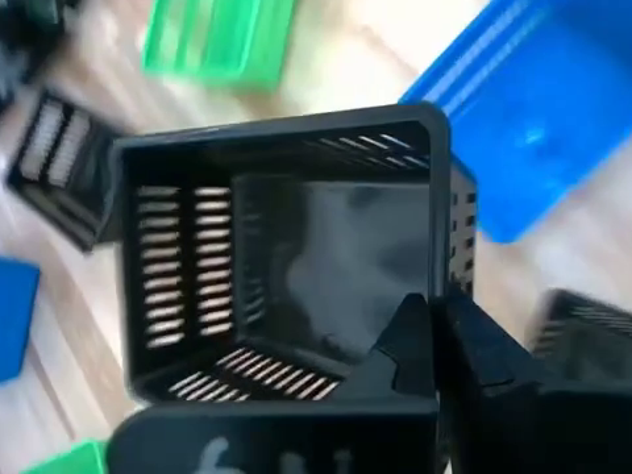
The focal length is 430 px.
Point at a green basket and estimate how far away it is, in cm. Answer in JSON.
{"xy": [216, 38], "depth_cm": 41.7}
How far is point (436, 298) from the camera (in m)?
0.099
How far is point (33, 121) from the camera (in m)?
0.499
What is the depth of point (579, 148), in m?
0.295
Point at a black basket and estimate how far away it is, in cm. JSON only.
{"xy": [62, 173], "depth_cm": 48.2}
